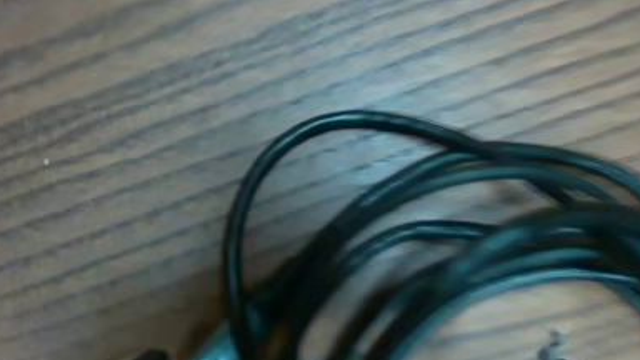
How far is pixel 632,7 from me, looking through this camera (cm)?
15.4
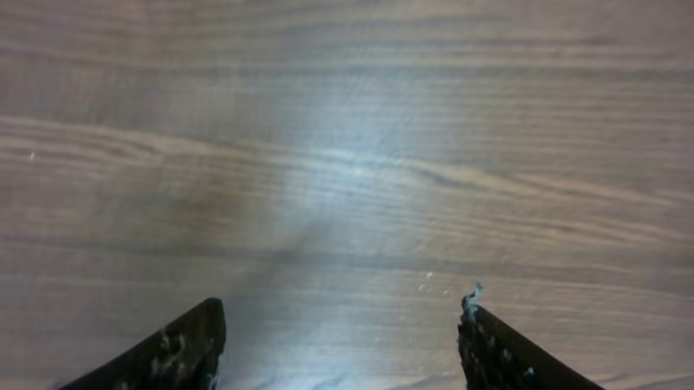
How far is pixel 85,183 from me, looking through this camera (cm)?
21.8
